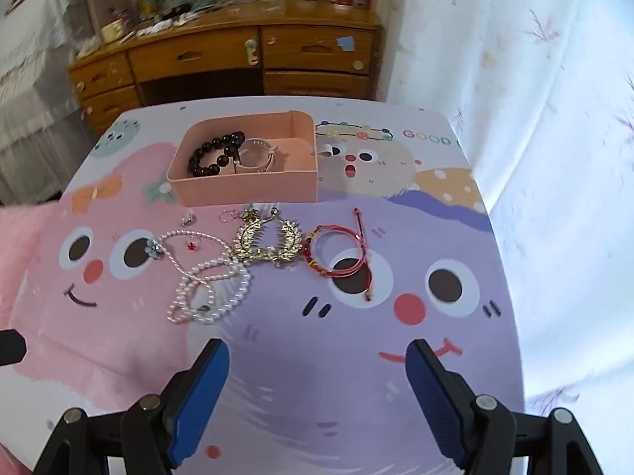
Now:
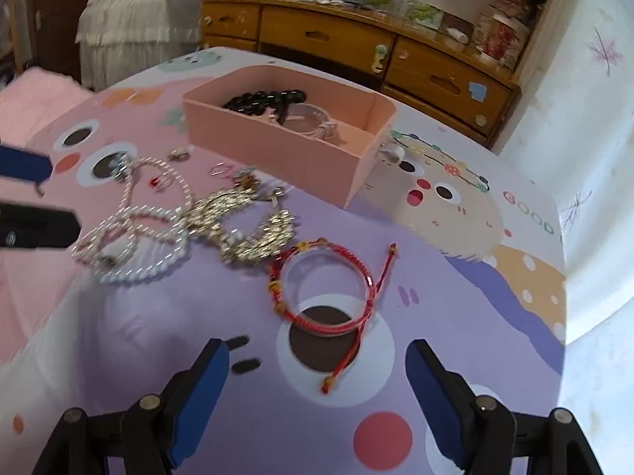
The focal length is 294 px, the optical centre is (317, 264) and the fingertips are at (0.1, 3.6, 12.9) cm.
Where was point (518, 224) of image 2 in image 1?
[422, 150]
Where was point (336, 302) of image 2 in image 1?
[345, 255]
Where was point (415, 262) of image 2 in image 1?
[372, 212]
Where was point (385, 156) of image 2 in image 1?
[323, 155]
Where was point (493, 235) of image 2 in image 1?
[409, 168]
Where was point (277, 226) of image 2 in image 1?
[289, 232]
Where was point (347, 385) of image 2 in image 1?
[376, 290]
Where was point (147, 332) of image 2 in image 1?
[262, 328]
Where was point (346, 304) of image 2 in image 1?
[351, 254]
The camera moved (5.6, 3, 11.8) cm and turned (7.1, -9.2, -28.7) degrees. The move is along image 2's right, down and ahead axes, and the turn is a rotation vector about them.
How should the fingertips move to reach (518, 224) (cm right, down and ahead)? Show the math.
Match in image 1: (422, 150)
Lens distortion: significant, but it mostly cancels in the depth
With the camera's turn undone = (422, 150) rotated by (-7.1, 9.2, 28.7) degrees = (510, 260)
Parallax in y = 260 − 224 = 36 px
Pixels from centre = 260 − 264 = -4 px
Depth = (focal length × move down − pixels from centre × move ahead) / parallax = (294 × 3 − (-4) × 11.8) / 36 = (882 − (-47.2)) / 36 = 929.2 / 36 = 25.8 cm
Right of the camera ≈ 21.4 cm
Down from the camera ≈ -4.4 cm
Offset = (right, down, depth) − fingertips = (21.4, -4.4, 25.8) − (0.1, 3.6, 12.9) = (21.3, -8.0, 12.9) cm
Between the fingers? no
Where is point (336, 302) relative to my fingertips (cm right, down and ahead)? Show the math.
Match in image 1: (345, 255)
Lens distortion: small
With the camera's turn undone = (345, 255) rotated by (-7.1, 9.2, 28.7) degrees = (384, 317)
Parallax in x = 384 − 336 = 48 px
Pixels from centre = 384 − 317 = 67 px
Depth = (focal length × move right − pixels from centre × move ahead) / parallax = (294 × 5.6 − 67 × 11.8) / 48 = (1646.4 − 790.6) / 48 = 855.8 / 48 = 17.8 cm
Right of the camera = (x − centre x) × depth / focal length = (336 − 317) × 17.8 / 294 = 1.2 cm
Down from the camera = (y − centre y) × depth / focal length = (302 − 264) × 17.8 / 294 = 2.3 cm
Offset = (right, down, depth) − fingertips = (1.2, 2.3, 17.8) − (0.1, 3.6, 12.9) = (1.1, -1.3, 4.9) cm
Between the fingers? no
